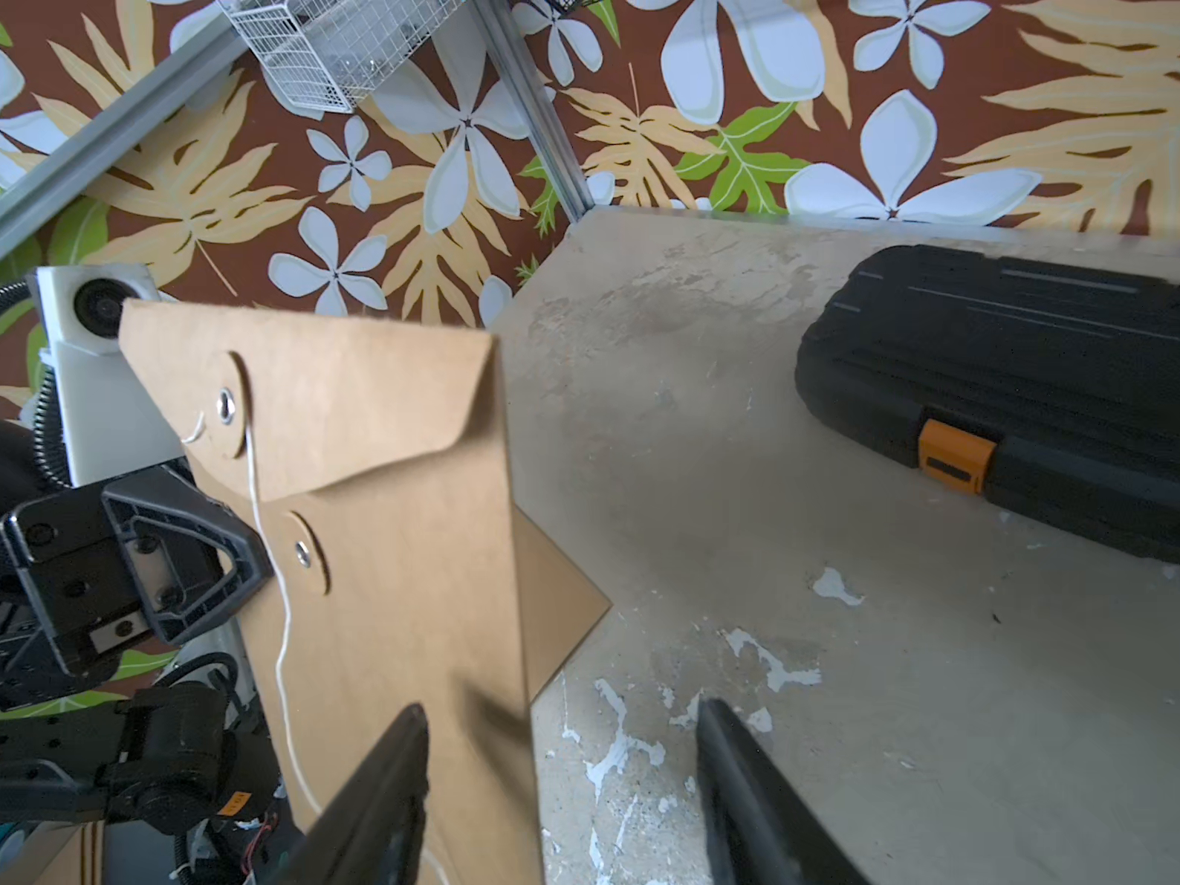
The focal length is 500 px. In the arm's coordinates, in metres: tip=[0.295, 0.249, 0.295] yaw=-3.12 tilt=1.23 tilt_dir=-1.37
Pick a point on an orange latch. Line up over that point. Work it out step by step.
Orange latch: pixel (956, 453)
Going straight down, the gripper lands at: (562, 730)
Offset right in the picture: about 0.160 m
Offset up in the picture: about 0.180 m
Picture right, in the arm's axes = (cos(yaw), sin(yaw)) = (cos(-3.12), sin(-3.12)) = (-1.000, -0.022)
Picture up, in the arm's axes = (-sin(yaw), cos(yaw)) = (0.022, -1.000)
Move = offset right * picture right + offset up * picture up = 0.160 * (-1.000, -0.022) + 0.180 * (0.022, -1.000) = (-0.156, -0.184) m
New position = tip + move = (0.295, 0.249) + (-0.156, -0.184) = (0.139, 0.065) m
Length of the move = sqrt((-0.156)^2 + (-0.184)^2) = 0.241 m
Already lined up (within 0.02 m)? 0.241 >= 0.02, so no
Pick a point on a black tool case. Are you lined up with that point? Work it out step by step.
Black tool case: pixel (1109, 376)
Going straight down, the gripper lands at: (562, 730)
Offset right in the picture: about 0.238 m
Offset up in the picture: about 0.190 m
Picture right, in the arm's axes = (cos(yaw), sin(yaw)) = (cos(-3.12), sin(-3.12)) = (-1.000, -0.022)
Picture up, in the arm's axes = (-sin(yaw), cos(yaw)) = (0.022, -1.000)
Move = offset right * picture right + offset up * picture up = 0.238 * (-1.000, -0.022) + 0.190 * (0.022, -1.000) = (-0.234, -0.195) m
New position = tip + move = (0.295, 0.249) + (-0.234, -0.195) = (0.061, 0.054) m
Length of the move = sqrt((-0.234)^2 + (-0.195)^2) = 0.305 m
Lined up (within 0.02 m)? 0.305 >= 0.02, so no
